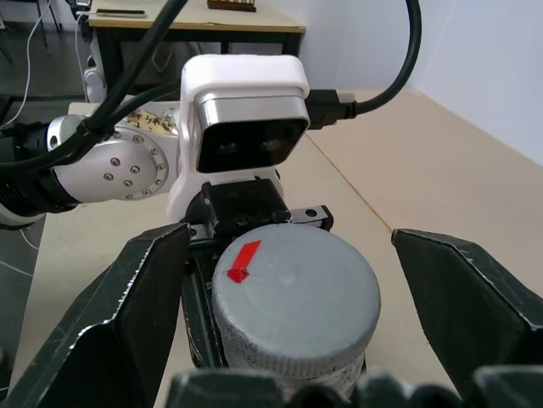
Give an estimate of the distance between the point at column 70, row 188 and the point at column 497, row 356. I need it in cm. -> 23.0 centimetres.
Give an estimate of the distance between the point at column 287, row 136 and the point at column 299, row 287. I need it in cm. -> 6.5 centimetres.
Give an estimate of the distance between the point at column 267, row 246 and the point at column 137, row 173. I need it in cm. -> 14.0 centimetres.
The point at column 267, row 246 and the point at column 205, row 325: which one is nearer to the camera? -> The point at column 267, row 246.
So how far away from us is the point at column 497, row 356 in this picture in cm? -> 6.2 centimetres.
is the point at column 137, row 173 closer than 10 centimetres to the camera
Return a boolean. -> False
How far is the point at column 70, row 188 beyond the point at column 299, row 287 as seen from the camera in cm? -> 12.1 centimetres.
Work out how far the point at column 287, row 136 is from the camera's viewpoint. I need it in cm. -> 13.4 centimetres.
